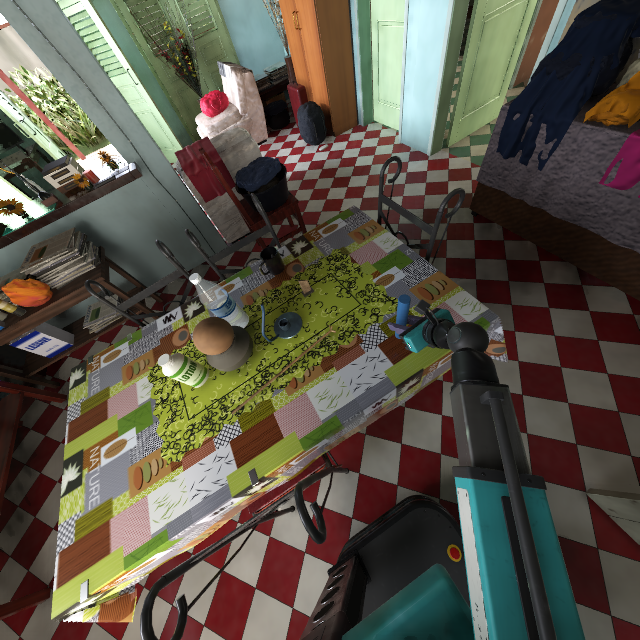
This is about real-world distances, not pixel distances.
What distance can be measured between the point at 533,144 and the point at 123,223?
9.610 feet

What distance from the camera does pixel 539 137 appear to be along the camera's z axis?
1390 millimetres

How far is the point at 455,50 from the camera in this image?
198.4 centimetres

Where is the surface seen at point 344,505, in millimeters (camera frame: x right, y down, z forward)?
(128, 970, 1266)

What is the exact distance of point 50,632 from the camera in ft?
4.163

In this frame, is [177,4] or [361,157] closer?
[361,157]

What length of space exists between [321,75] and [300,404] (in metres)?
3.726

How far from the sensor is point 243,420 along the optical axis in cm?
83.4

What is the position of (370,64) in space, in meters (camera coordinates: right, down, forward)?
(0.588, -2.974, 2.818)

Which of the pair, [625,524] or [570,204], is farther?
[570,204]

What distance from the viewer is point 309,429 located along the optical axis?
2.534ft

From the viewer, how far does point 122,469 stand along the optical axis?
0.840m

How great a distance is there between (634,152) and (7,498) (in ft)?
13.840

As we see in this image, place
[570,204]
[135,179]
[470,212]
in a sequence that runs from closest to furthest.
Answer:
[570,204], [135,179], [470,212]

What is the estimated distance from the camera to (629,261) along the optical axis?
1.349 m

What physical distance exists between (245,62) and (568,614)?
5853 mm

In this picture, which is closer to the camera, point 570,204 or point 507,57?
point 570,204

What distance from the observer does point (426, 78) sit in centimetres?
221.8

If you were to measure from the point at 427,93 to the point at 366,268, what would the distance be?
2.417m

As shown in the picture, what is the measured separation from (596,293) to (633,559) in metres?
1.346

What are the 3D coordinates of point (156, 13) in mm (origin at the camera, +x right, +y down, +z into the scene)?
(-2098, -3933, 3108)

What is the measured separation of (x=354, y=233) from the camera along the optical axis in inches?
46.40

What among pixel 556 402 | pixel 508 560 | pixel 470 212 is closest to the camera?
pixel 508 560
